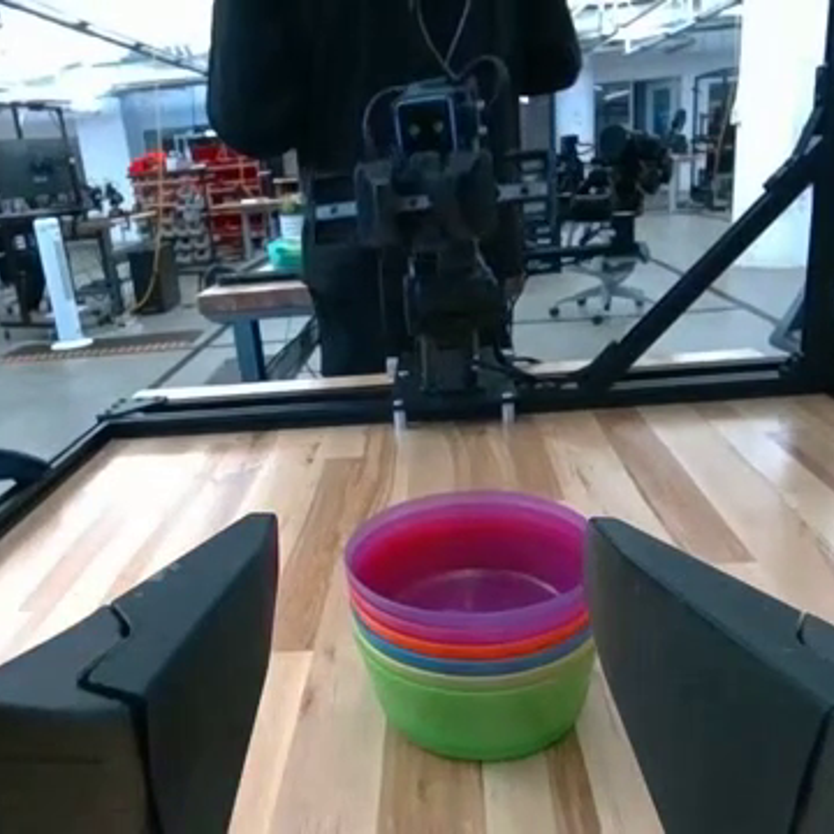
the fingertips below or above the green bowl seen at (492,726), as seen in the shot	Above.
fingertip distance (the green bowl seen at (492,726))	238 millimeters.
